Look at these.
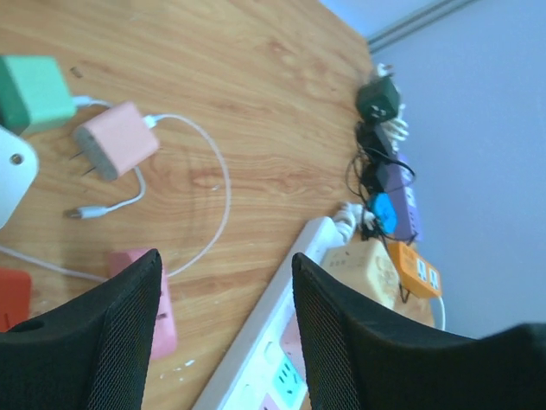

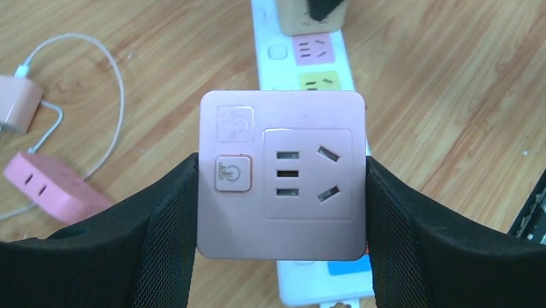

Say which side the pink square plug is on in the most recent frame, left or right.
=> left
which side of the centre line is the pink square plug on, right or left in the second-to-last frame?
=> left
